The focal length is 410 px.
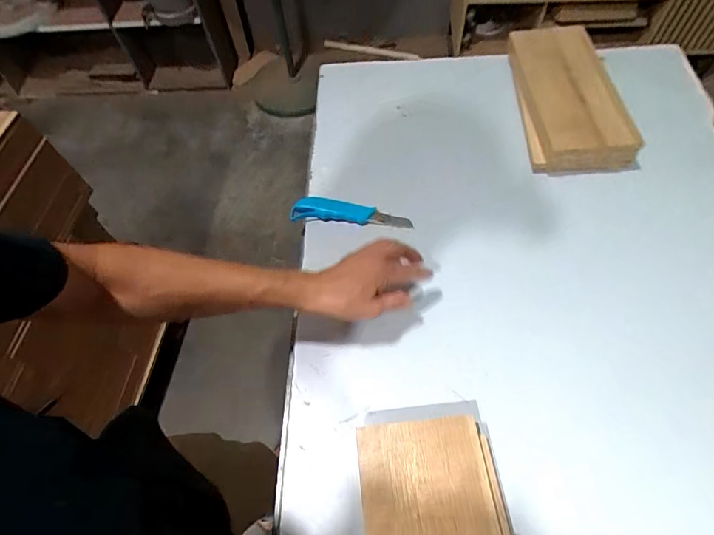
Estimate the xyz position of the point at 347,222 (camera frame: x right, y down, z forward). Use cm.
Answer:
(-1.6, -7.3, 66.1)

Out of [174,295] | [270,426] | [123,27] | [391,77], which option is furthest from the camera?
[123,27]

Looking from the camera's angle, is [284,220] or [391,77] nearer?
[391,77]

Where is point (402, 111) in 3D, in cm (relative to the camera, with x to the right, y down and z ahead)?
(8.7, -29.9, 78.8)

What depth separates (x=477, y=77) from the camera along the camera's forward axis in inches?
32.40

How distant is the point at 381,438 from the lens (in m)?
0.457

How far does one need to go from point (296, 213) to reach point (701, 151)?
0.665m

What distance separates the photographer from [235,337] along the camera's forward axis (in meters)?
1.555

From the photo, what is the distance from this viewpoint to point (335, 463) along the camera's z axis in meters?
0.492

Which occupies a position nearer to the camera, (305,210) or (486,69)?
(305,210)

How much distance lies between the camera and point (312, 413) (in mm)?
522

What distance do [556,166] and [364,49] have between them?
192.2cm

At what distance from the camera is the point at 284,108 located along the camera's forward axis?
208.8cm

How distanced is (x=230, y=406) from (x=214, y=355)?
7.76 inches

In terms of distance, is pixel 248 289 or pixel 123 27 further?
pixel 123 27

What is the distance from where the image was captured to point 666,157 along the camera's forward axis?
67.2cm

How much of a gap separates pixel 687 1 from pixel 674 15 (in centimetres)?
5.8

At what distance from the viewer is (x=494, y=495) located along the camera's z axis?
43.1 centimetres

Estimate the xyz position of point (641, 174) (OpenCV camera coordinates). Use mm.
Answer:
(458, -149, 663)

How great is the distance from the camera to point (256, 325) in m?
1.549

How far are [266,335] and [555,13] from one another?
1774 millimetres

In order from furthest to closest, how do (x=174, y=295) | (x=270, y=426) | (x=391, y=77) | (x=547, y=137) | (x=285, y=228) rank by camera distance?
(x=285, y=228)
(x=270, y=426)
(x=391, y=77)
(x=547, y=137)
(x=174, y=295)

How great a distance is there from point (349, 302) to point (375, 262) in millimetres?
59
